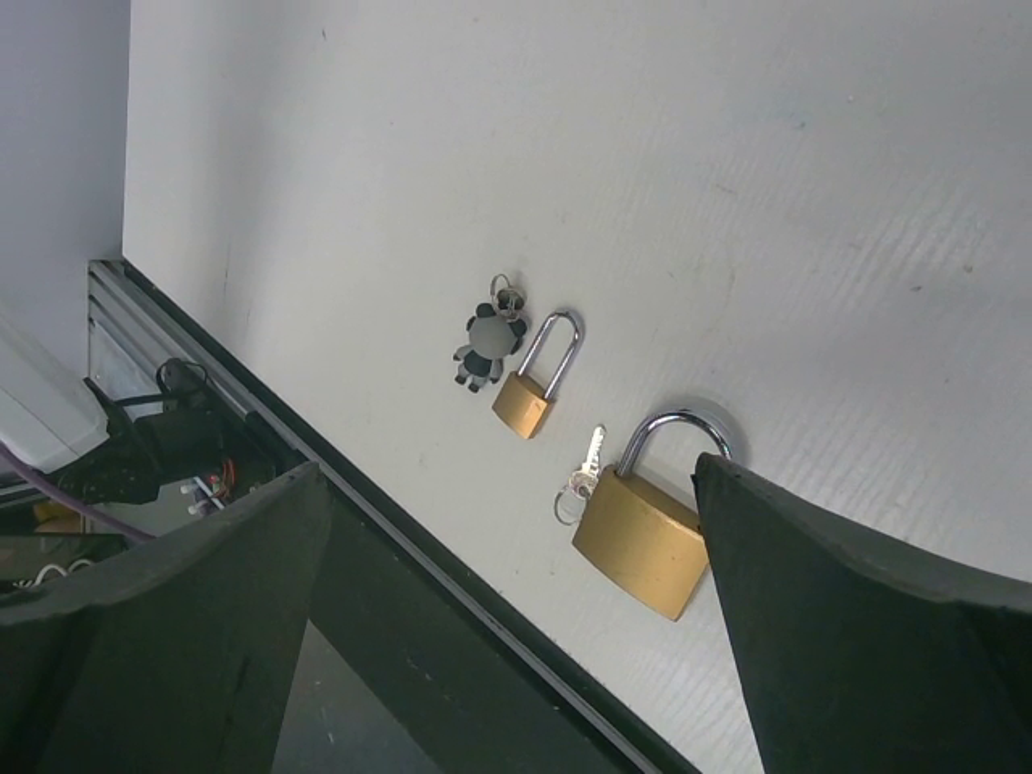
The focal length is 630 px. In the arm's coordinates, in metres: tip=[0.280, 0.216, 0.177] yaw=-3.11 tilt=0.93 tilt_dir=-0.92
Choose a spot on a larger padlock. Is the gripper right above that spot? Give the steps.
Larger padlock: pixel (639, 536)
Where the gripper would land: (745, 383)
Error right in the image ~ -0.042 m
Error up in the image ~ -0.077 m
Image right, in the arm's axes = (cos(yaw), sin(yaw)) = (cos(-3.11), sin(-3.11)) = (-1.000, -0.032)
Image up, in the arm's axes = (-sin(yaw), cos(yaw)) = (0.032, -1.000)
Move = error right * image right + error up * image up = -0.042 * (-1.000, -0.032) + (-0.077) * (0.032, -1.000) = (0.040, 0.078) m
Target = tip + move = (0.280, 0.216) + (0.040, 0.078) = (0.320, 0.294) m
Length of the move = sqrt(0.040**2 + 0.078**2) = 0.088 m
Lined up (within 0.02 m)? 0.088 >= 0.02, so no
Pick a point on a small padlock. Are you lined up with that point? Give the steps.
Small padlock: pixel (524, 403)
Where the gripper would land: (745, 383)
Error right in the image ~ -0.116 m
Error up in the image ~ -0.020 m
Image right, in the arm's axes = (cos(yaw), sin(yaw)) = (cos(-3.11), sin(-3.11)) = (-1.000, -0.032)
Image up, in the arm's axes = (-sin(yaw), cos(yaw)) = (0.032, -1.000)
Move = error right * image right + error up * image up = -0.116 * (-1.000, -0.032) + (-0.020) * (0.032, -1.000) = (0.115, 0.024) m
Target = tip + move = (0.280, 0.216) + (0.115, 0.024) = (0.395, 0.240) m
Length of the move = sqrt(0.115**2 + 0.024**2) = 0.117 m
Lined up (within 0.02 m)? 0.117 >= 0.02, so no
